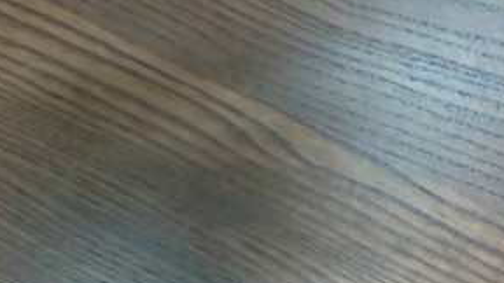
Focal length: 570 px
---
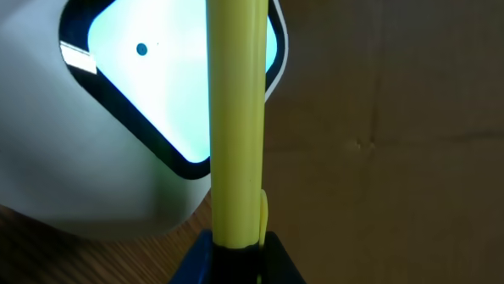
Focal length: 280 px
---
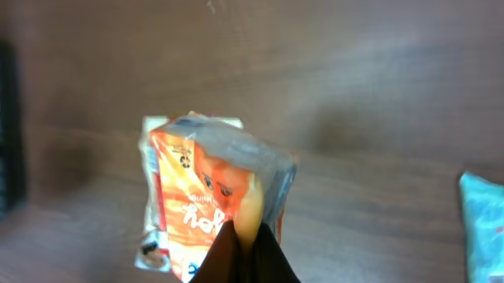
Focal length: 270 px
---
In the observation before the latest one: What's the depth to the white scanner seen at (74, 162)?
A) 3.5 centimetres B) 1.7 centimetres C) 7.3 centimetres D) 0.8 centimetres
C
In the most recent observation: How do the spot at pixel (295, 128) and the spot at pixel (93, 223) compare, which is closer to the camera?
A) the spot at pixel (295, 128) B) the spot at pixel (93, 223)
A
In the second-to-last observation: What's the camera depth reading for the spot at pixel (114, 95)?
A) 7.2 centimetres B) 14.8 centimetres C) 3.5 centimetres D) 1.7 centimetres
A
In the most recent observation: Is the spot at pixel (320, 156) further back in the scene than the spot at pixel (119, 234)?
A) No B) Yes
A
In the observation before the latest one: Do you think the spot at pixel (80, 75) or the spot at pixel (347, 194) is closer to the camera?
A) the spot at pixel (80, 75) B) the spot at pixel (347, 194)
A
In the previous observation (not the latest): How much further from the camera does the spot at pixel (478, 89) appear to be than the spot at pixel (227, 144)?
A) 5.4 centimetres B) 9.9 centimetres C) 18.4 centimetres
B
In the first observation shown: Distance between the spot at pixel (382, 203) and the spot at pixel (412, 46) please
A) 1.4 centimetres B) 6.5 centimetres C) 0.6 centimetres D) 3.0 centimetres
B
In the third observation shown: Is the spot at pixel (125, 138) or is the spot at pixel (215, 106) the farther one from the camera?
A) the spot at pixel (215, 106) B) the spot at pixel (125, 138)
B
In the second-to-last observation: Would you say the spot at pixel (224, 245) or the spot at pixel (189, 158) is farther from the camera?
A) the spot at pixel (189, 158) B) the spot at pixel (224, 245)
A
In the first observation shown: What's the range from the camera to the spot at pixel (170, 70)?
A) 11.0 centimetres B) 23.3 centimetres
B
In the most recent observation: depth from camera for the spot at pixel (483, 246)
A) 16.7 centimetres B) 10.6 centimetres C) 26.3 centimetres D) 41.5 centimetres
C
